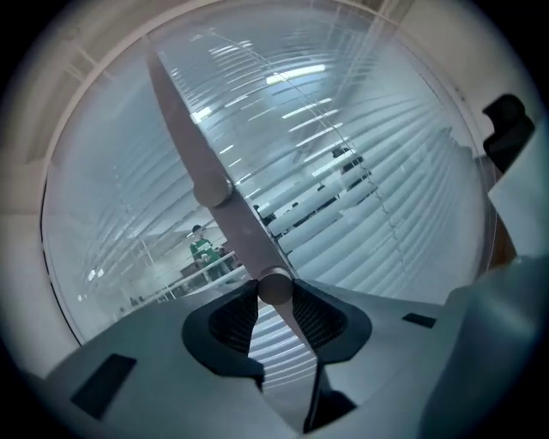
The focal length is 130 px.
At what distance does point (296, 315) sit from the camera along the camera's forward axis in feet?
0.304

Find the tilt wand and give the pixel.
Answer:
(244, 240)

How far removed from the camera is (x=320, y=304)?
0.211 feet
